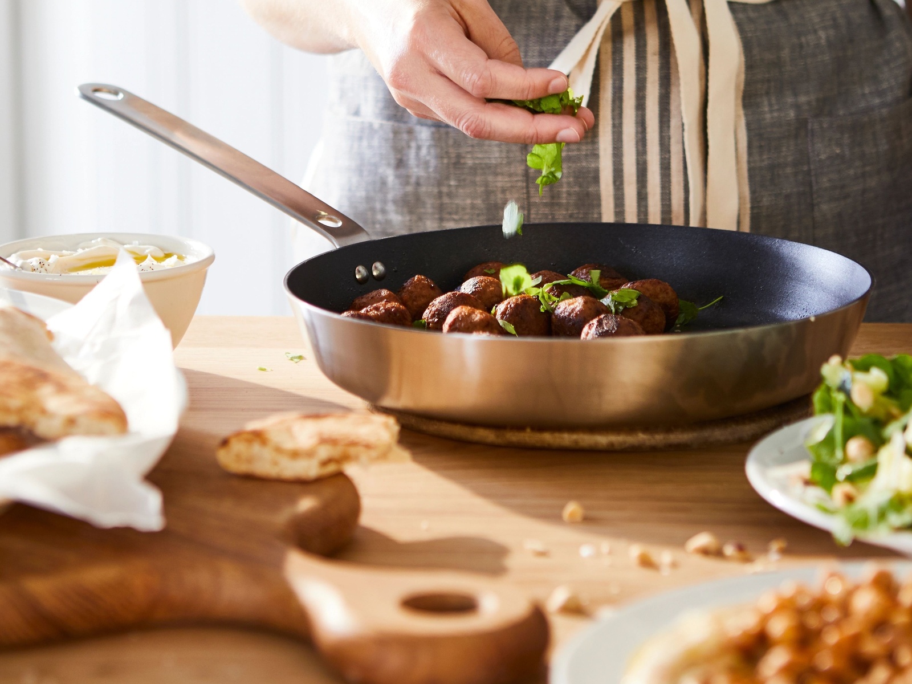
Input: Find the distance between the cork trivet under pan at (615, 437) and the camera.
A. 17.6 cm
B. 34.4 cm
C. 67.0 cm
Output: C
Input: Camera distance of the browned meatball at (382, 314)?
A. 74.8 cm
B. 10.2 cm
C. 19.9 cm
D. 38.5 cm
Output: A
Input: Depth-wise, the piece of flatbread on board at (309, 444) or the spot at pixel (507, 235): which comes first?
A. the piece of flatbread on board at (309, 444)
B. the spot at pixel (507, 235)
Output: A
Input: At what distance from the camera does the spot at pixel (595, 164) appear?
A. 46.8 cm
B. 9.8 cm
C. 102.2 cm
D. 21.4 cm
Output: C
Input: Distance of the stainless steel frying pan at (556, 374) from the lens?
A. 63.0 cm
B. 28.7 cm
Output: A
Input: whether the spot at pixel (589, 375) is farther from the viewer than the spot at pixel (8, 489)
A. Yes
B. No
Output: A
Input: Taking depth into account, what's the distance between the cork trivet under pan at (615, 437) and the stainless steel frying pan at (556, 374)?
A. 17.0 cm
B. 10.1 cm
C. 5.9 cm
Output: C
